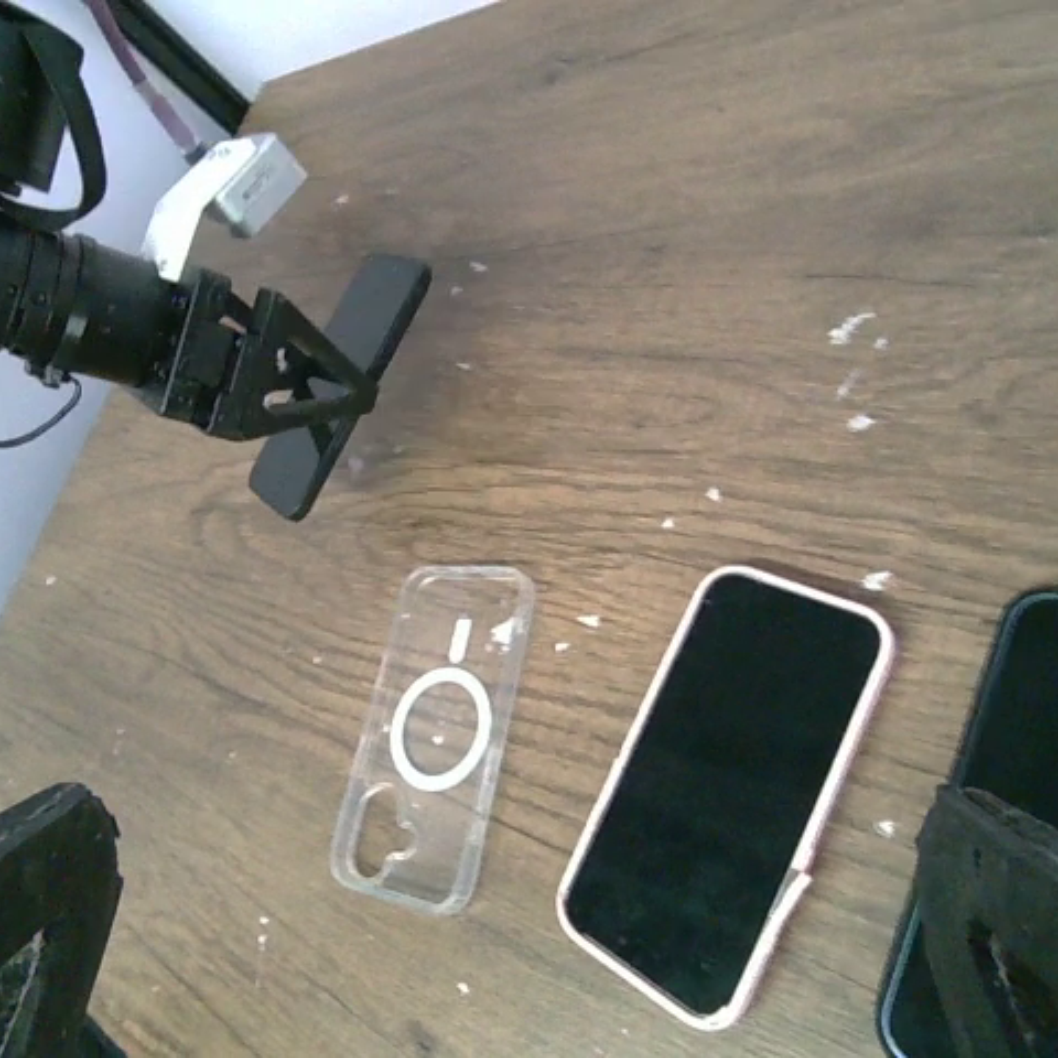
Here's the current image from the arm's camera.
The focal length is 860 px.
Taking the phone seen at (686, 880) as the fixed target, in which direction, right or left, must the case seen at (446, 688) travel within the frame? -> Right
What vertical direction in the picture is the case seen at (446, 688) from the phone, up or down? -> Up
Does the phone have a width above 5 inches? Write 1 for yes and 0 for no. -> 0
